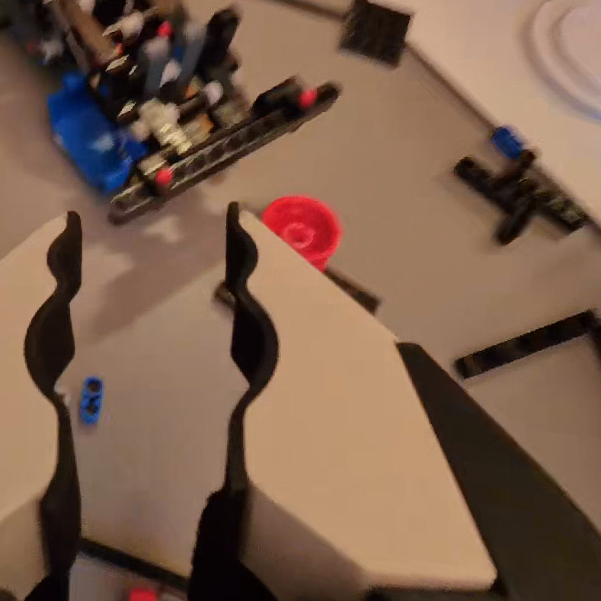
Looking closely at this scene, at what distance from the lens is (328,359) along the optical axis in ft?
0.309

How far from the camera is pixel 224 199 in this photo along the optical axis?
0.260 meters

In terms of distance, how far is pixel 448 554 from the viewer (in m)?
0.071

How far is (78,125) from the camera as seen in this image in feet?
0.763

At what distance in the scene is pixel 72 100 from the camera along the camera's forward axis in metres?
0.225

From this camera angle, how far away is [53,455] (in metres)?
0.070
